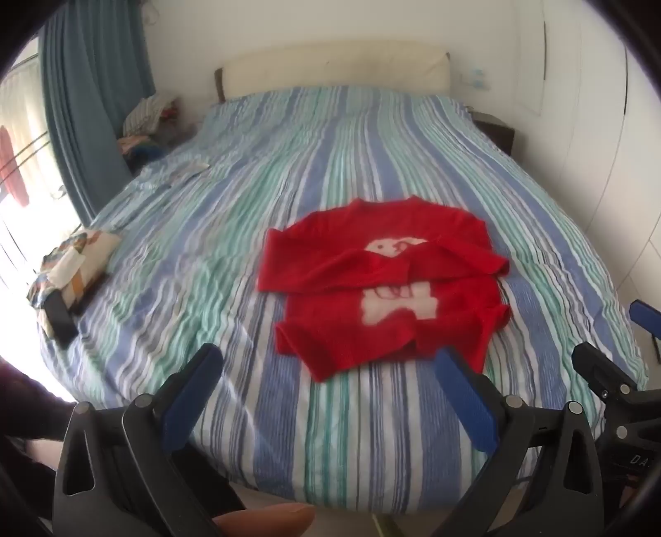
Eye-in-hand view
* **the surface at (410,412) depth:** 27 cm
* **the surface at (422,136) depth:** 93 cm
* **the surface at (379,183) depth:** 62 cm
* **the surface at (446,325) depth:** 32 cm
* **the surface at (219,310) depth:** 39 cm
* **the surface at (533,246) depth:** 42 cm
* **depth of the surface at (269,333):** 36 cm
